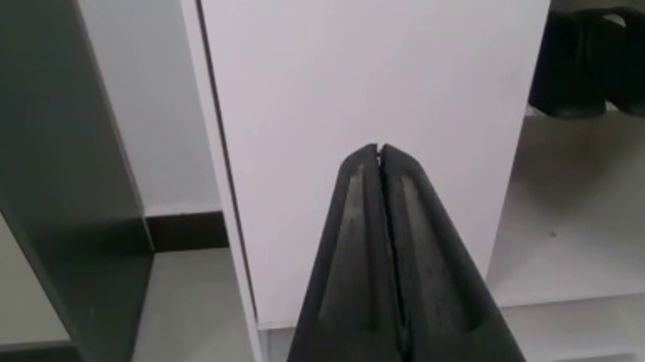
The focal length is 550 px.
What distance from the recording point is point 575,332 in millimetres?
658

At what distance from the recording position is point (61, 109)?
21.68 inches

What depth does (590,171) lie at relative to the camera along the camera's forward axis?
2.378 feet

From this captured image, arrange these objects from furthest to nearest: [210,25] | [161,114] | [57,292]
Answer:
[161,114] → [57,292] → [210,25]

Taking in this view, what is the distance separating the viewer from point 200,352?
0.689m

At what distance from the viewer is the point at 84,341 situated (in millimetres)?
564

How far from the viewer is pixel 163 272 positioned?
0.796 m

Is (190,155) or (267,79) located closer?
(267,79)

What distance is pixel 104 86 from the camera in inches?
26.05

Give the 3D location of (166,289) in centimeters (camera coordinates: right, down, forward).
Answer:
(-21.8, 15.2, 77.1)

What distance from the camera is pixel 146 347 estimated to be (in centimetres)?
70.1

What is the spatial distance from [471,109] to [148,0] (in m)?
0.382

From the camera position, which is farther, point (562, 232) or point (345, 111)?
point (562, 232)

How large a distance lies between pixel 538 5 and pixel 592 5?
0.345 metres

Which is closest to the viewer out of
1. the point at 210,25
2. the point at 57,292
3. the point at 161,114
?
the point at 210,25

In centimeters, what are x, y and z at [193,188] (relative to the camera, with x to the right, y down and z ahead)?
(-18.0, 1.1, 76.8)

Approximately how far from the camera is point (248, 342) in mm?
699

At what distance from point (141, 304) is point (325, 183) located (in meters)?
0.416

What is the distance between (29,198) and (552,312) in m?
0.596

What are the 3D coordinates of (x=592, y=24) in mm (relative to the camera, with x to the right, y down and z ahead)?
(279, -162, 558)

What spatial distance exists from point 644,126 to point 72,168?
64.0 centimetres

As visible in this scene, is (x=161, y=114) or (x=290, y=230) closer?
(x=290, y=230)

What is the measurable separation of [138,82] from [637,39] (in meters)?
0.550
